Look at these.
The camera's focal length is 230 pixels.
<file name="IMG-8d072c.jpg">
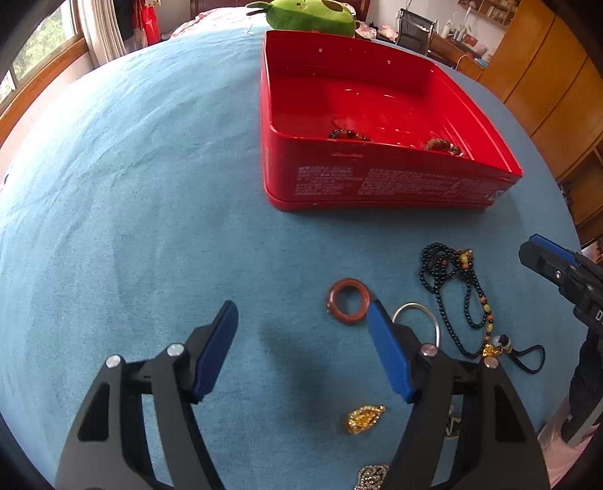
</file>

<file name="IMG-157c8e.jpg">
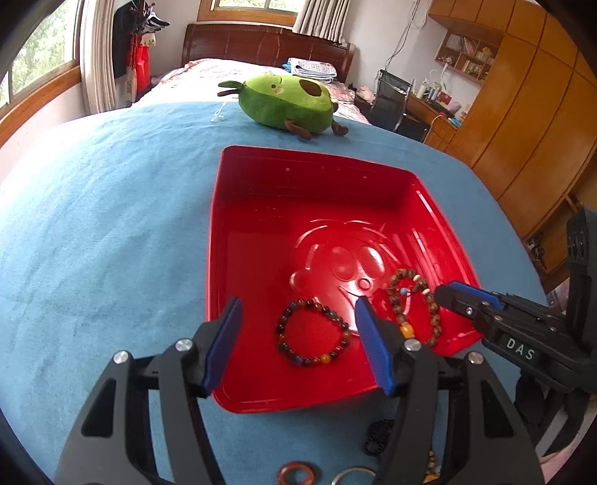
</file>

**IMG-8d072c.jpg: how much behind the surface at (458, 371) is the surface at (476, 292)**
0.104m.

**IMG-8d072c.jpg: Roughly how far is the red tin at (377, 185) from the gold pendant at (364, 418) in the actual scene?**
0.158m.

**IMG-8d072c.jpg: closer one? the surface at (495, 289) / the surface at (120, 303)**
The surface at (120, 303).

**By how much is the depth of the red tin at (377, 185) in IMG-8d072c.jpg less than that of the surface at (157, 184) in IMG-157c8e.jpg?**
0.091m.

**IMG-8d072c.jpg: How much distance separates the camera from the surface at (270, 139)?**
0.114m.

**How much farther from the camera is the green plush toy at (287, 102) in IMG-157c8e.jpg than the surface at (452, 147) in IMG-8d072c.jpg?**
0.110m.

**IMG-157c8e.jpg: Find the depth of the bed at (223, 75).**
1.494m.

